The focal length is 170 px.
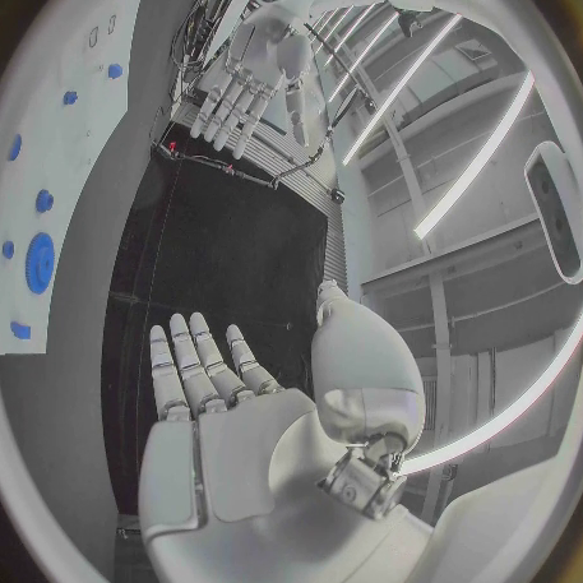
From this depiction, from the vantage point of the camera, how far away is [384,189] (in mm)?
2720

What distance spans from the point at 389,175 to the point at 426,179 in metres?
0.687

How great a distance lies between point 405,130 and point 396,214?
1326mm

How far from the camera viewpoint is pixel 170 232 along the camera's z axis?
0.718 meters

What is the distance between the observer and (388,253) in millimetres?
2573

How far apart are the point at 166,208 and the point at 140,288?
351 millimetres

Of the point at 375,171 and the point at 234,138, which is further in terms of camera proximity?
the point at 375,171

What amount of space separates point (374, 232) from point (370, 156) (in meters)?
1.358

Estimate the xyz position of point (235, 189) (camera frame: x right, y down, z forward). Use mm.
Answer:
(-332, -487, 925)

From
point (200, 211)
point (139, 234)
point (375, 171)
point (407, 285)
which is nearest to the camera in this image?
point (139, 234)

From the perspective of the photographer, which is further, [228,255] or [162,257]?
[228,255]

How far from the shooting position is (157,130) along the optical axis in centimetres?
41.3

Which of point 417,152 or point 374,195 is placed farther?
point 374,195

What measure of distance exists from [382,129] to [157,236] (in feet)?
13.281

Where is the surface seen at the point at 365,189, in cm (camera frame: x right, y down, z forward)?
(138.9, -152.9, 284.8)

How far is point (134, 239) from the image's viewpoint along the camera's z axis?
0.603 metres

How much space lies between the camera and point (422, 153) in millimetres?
2037

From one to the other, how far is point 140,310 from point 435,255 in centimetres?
234.9

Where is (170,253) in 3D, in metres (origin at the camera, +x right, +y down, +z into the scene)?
(-0.596, -0.151, 0.717)

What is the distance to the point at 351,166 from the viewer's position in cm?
265.6

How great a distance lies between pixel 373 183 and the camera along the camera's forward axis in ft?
9.423

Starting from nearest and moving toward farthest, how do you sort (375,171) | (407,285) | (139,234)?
1. (139,234)
2. (407,285)
3. (375,171)

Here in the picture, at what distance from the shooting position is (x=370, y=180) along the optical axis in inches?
114.65
